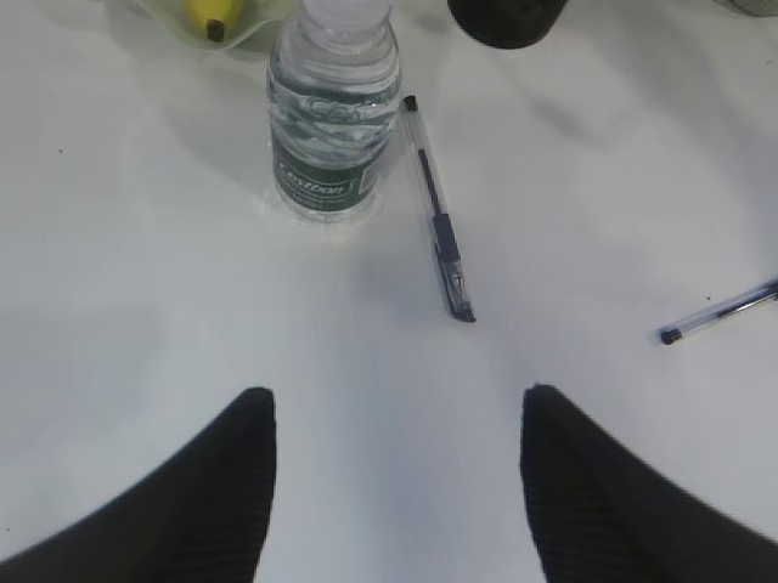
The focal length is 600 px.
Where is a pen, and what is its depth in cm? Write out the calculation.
Location: (446, 252)
Edge pixels: (409, 96), (463, 321)
Apparent span = √((463 - 409)² + (321 - 96)²) = 231 px
Physical span ≈ 14.9 cm
Depth = focal length × physical span / apparent span = 600 × 14.9 / 231 = 38.7 cm
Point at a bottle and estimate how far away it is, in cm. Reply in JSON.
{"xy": [333, 69], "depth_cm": 23.4}
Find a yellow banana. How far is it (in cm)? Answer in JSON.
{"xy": [214, 27], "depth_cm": 33.0}
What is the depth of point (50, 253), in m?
0.328
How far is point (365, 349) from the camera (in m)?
0.337
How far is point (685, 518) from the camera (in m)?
0.074
